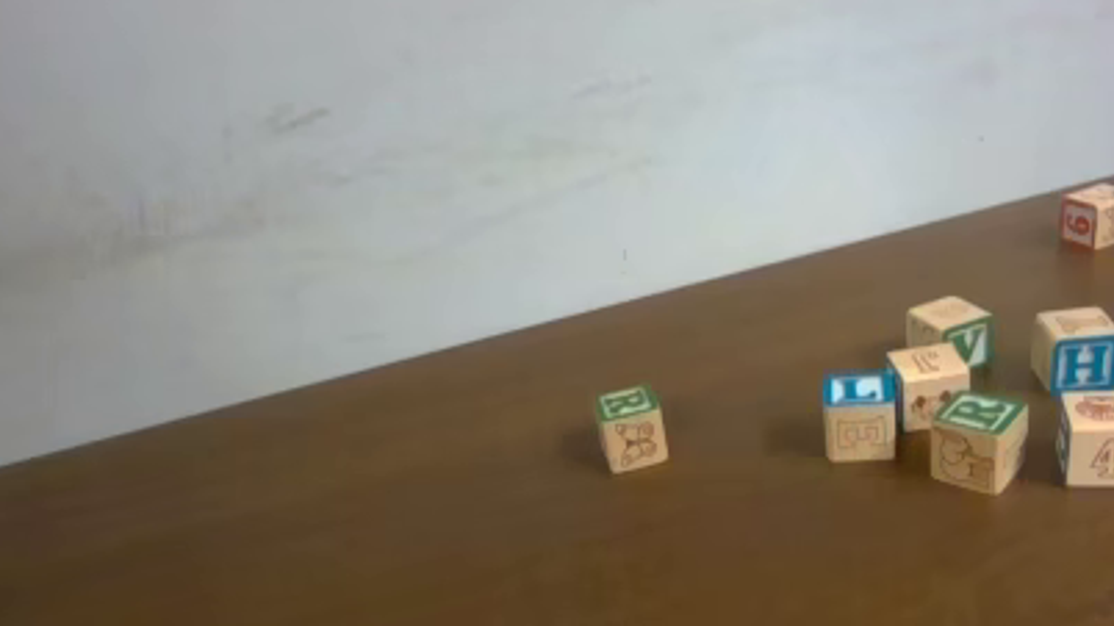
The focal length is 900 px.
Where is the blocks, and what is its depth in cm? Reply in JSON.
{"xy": [979, 444], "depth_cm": 37.4}
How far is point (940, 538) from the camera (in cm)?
36.3
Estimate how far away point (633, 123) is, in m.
0.583
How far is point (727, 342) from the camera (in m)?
0.555
